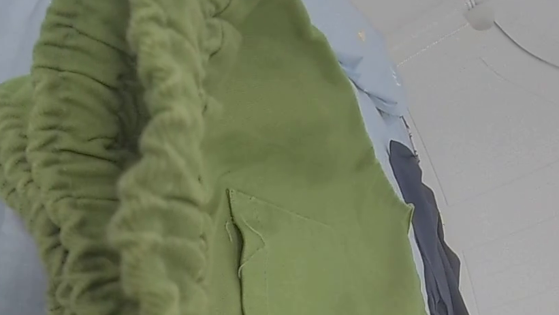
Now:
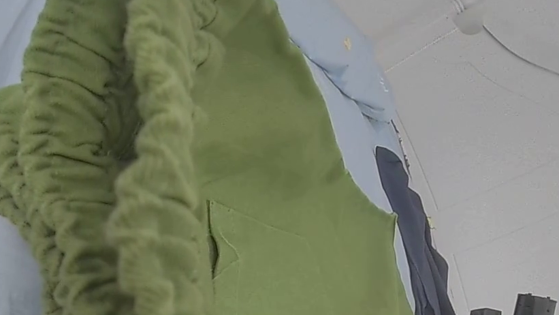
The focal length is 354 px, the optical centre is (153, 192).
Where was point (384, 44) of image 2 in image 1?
[393, 38]
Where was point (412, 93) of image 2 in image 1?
[421, 88]
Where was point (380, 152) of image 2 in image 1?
[393, 146]
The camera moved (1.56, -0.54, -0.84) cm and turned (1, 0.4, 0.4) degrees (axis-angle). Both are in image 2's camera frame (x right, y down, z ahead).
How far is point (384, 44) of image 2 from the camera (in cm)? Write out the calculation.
Same point in image 1: (393, 38)
Lens distortion: too large to triangulate
Estimated depth ≈ 110.6 cm
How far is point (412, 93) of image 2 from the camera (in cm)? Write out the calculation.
Same point in image 1: (421, 88)
Lens distortion: too large to triangulate
Estimated depth ≈ 98.5 cm
